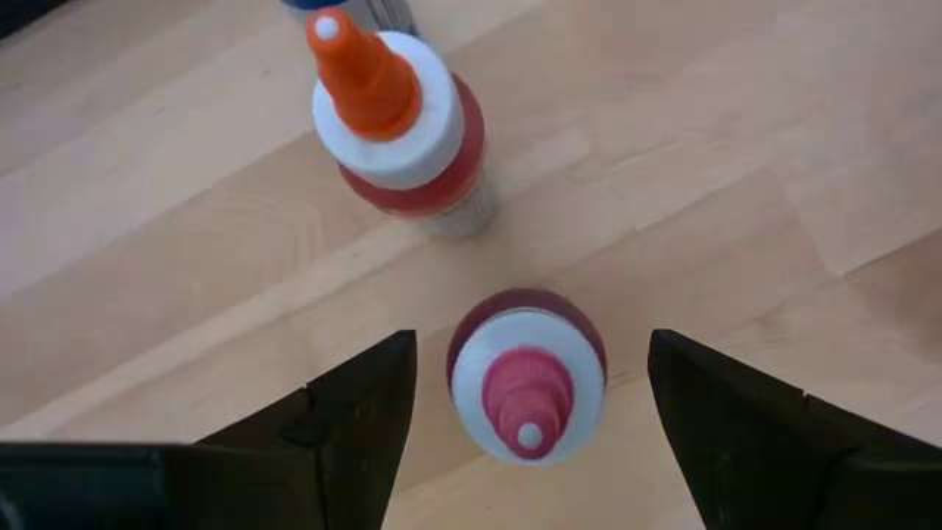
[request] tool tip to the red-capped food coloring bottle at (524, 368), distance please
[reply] Approx. 3.0 cm
